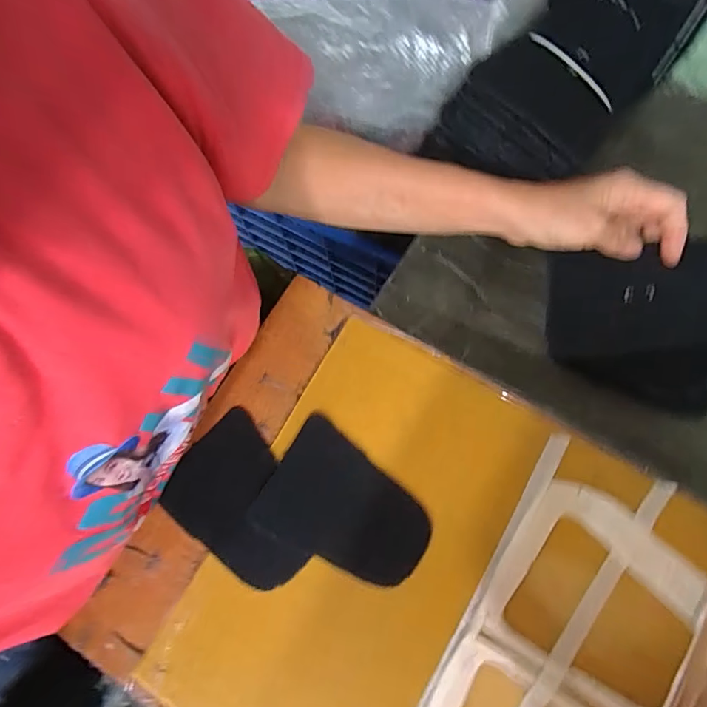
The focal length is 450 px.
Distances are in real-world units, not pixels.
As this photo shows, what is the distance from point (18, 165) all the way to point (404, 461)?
318 millimetres

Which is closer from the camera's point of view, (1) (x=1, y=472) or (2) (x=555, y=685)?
(1) (x=1, y=472)

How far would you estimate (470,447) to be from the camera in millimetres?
384

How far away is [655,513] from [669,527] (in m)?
0.015

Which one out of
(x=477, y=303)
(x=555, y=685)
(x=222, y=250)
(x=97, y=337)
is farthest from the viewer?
(x=477, y=303)

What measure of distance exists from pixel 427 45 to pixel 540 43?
0.082m

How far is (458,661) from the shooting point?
13.62 inches

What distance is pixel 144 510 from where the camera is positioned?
1.037ft

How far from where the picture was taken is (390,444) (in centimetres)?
38.6

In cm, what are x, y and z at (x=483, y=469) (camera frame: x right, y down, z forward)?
(10.9, 9.8, 38.1)

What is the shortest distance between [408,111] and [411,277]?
15.0 centimetres

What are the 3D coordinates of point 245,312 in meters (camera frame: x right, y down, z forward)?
(-0.075, -0.028, 0.311)

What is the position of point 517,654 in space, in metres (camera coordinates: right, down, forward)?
(0.125, 0.230, 0.345)

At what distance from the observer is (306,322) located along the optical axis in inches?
16.51

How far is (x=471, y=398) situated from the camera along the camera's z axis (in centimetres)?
39.3

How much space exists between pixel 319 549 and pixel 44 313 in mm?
271

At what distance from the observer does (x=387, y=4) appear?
345 millimetres

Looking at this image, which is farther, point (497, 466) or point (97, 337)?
point (497, 466)

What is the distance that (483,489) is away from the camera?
378 mm

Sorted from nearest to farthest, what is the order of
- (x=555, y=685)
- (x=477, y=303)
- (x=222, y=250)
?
(x=222, y=250), (x=555, y=685), (x=477, y=303)

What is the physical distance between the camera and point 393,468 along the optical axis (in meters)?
0.384

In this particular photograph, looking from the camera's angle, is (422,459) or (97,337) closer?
(97,337)

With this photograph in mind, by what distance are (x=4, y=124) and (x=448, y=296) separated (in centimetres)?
36.8
